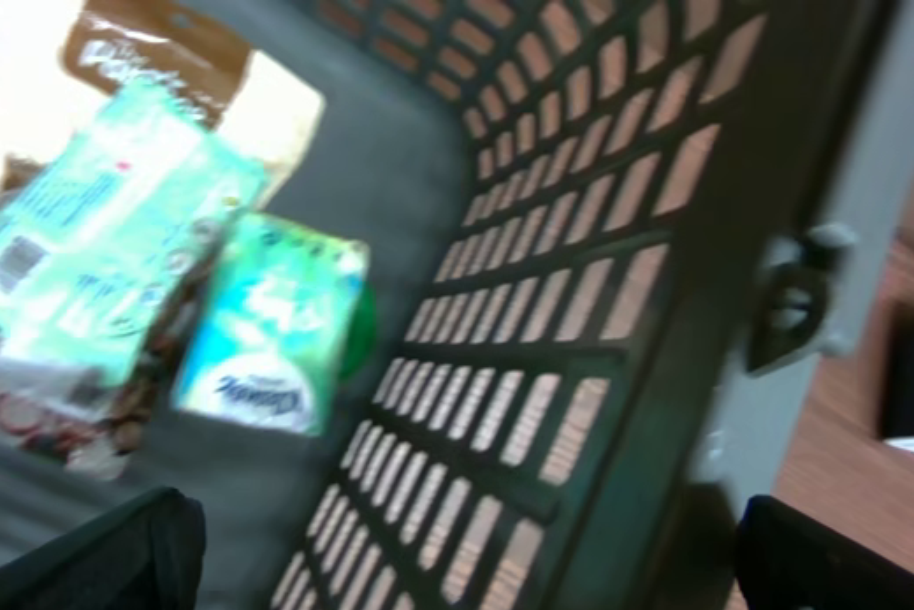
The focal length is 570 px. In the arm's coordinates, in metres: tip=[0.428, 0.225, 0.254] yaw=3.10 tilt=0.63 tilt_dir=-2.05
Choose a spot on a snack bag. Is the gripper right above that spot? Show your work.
Snack bag: pixel (259, 371)
Going straight down, the gripper lands at: (336, 421)
Error right in the image ≈ -0.036 m
Error up in the image ≈ 0.025 m
Image right, in the arm's axes = (cos(yaw), sin(yaw)) = (cos(3.10), sin(3.10)) = (-0.999, 0.042)
Image up, in the arm's axes = (-sin(yaw), cos(yaw)) = (-0.042, -0.999)
Move = error right * image right + error up * image up = -0.036 * (-0.999, 0.042) + 0.025 * (-0.042, -0.999) = (0.035, -0.026) m
Target = tip + move = (0.428, 0.225) + (0.035, -0.026) = (0.463, 0.199) m
Distance to move = sqrt(0.035^2 + (-0.026)^2) = 0.044 m
Lined up (within 0.02 m)? 0.044 >= 0.02, so no
